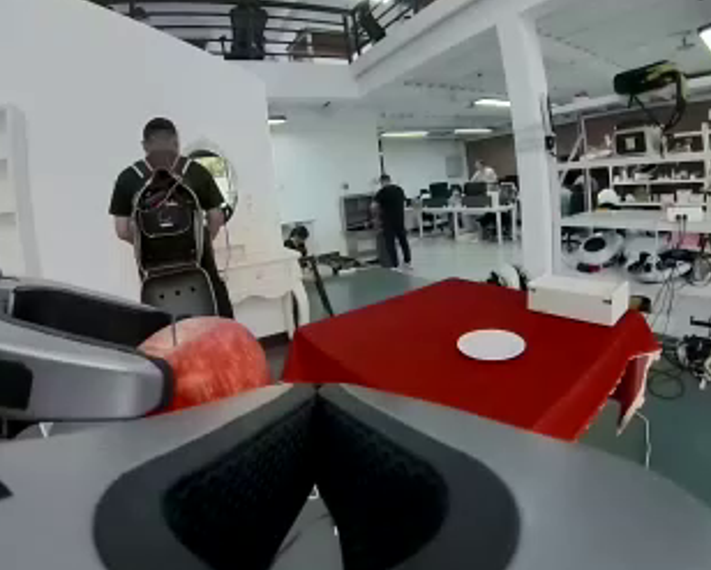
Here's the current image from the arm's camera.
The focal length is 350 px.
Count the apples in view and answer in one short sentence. There is one apple in view.
which is nearer, the spot at (285, 192) or the plate near (492, 345)
Tell me briefly. The plate near (492, 345) is closer.
Nearer to camera: the spot at (262, 190), or the apple near (208, 363)? Tell me briefly. Closer: the apple near (208, 363)
How far apart are the spot at (245, 294) and the apple near (208, 363) in real space, point to point? No need to be exact. Tell me briefly. roughly 7 ft
the depth at the spot at (352, 229)? No need to be exact. Tell me briefly. Its depth is about 18 ft.
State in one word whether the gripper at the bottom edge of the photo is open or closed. Closed
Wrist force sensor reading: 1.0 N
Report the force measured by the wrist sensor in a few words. 1.0 N
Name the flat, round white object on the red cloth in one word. Plate
